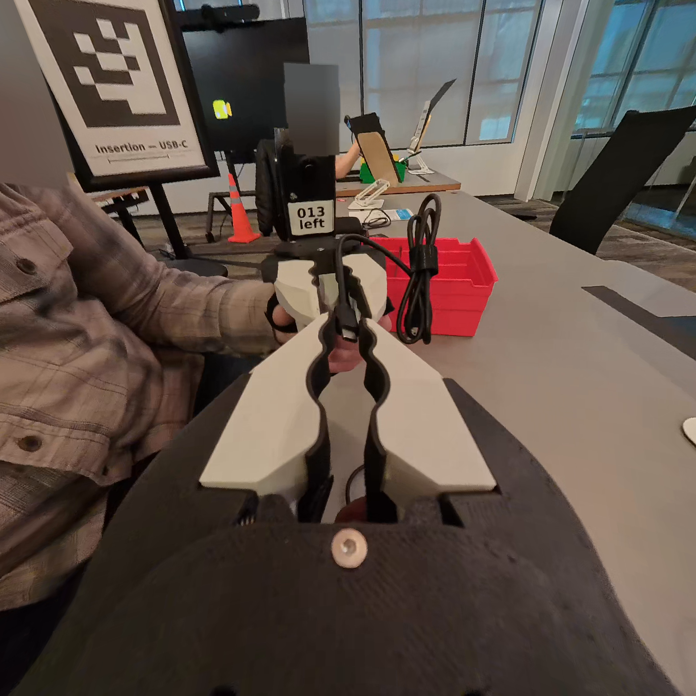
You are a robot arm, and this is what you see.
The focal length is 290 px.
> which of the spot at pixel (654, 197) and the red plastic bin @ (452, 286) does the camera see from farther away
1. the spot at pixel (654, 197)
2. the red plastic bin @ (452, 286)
1
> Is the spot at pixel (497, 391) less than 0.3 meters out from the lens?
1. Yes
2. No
2
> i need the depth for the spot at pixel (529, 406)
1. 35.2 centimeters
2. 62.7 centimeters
1
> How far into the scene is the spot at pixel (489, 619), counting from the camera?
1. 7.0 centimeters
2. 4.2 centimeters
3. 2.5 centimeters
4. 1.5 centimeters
2
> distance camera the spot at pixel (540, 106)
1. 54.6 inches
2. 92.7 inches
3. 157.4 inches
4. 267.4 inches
3
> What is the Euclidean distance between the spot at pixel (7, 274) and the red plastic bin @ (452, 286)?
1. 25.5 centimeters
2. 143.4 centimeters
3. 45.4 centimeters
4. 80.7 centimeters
3
